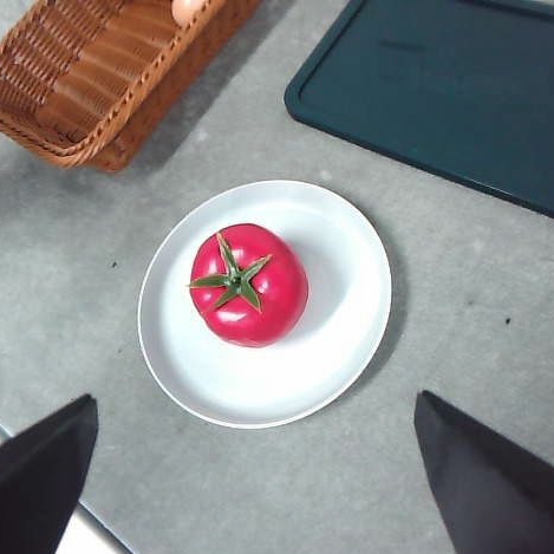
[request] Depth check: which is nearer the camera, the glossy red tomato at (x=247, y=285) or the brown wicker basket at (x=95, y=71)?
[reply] The glossy red tomato
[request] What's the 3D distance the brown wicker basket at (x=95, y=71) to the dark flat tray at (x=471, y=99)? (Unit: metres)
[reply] 0.36 m
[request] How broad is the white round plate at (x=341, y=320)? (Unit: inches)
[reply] 7 in
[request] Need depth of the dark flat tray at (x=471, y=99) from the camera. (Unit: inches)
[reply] 16 in
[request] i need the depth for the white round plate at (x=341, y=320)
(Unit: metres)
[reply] 0.36 m
